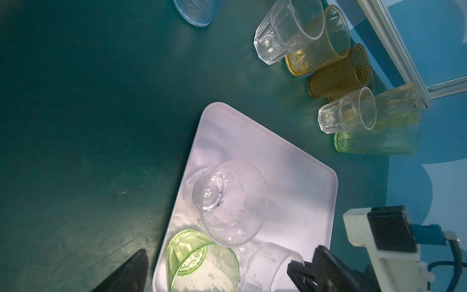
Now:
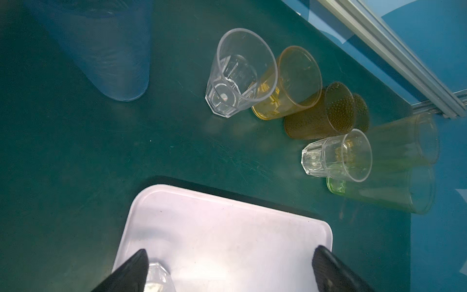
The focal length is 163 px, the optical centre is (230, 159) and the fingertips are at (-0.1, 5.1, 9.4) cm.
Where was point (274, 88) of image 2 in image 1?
[322, 32]
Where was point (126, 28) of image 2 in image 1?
out of view
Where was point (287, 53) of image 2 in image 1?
[330, 9]
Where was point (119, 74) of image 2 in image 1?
out of view
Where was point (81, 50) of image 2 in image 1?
out of view
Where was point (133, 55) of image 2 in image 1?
out of view
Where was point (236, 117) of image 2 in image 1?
[274, 66]
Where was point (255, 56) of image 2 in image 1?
[305, 7]
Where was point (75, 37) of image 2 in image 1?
out of view
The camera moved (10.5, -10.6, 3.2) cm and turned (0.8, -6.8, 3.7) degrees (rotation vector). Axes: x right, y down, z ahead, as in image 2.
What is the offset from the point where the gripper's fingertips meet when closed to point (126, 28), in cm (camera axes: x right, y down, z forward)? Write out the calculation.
In image 1: out of view, so can't triangulate
Depth ≈ 11.2 cm
Right of the camera ≈ -7.1 cm
Down from the camera ≈ -8.4 cm
Offset = (right, down, depth) − fingertips = (-7.1, -8.4, 11.2) − (-0.1, 5.1, 9.4) = (-7.0, -13.5, 1.8) cm
Between the fingers? no
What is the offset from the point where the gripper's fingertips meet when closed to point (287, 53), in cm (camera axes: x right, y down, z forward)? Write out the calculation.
In image 1: (330, 9)
Lens distortion: small, but non-square pixels can throw off triangulation
Depth ≈ 22.7 cm
Right of the camera ≈ 7.9 cm
Down from the camera ≈ -13.9 cm
Offset = (right, down, depth) − fingertips = (7.9, -13.9, 22.7) − (-0.1, 5.1, 9.4) = (8.0, -19.0, 13.3) cm
Between the fingers? no
